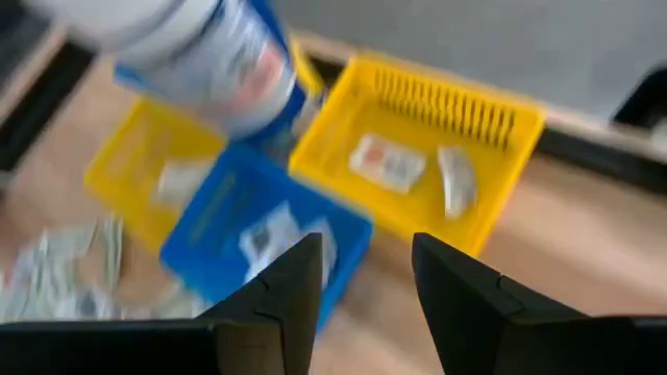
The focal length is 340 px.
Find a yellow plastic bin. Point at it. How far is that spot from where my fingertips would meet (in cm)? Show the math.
Where the fingertips would meet: at (372, 244), depth ≈ 10.9 cm
Yellow plastic bin: at (424, 109), depth ≈ 28.5 cm
Forward = object depth − fingertip depth = 28.5 − 10.9 = 17.6 cm
Right of the fingertips ≈ 6.1 cm
Down from the fingertips ≈ -8.4 cm
Total distance = √(forward² + right² + down²) = √(17.6² + 6.1² + (-8.4)²) = 20.4 cm
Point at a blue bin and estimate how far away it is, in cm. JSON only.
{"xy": [246, 186], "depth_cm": 32.2}
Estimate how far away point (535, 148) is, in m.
0.260
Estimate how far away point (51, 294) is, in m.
0.378
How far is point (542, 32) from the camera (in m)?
1.146
